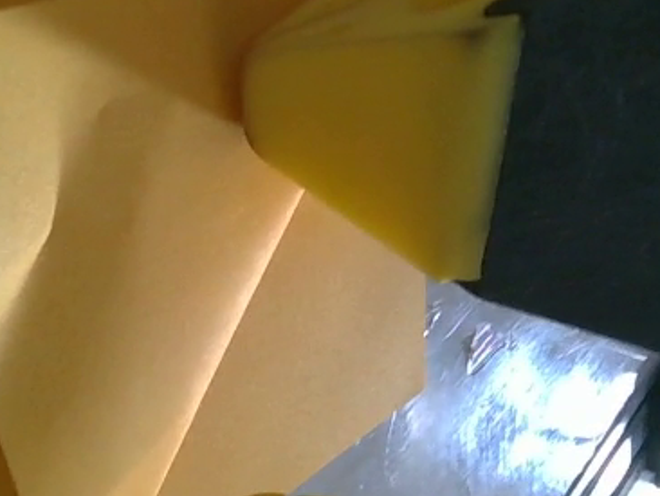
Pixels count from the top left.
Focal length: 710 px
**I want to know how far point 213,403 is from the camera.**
~11.6 centimeters.

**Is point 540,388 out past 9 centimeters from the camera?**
Yes.

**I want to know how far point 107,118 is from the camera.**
~9.0 centimeters.

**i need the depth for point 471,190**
~8.3 centimeters.

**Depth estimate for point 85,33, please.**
~8.5 centimeters.

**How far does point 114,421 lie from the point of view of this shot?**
~10.1 centimeters.

